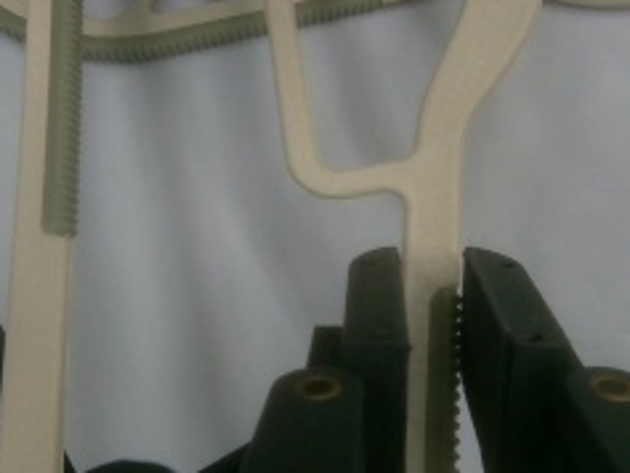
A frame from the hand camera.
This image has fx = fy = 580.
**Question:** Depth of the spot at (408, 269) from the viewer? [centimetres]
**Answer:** 9.4 cm

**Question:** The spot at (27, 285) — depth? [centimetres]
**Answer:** 10.1 cm

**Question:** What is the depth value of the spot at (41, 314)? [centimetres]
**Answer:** 10.0 cm

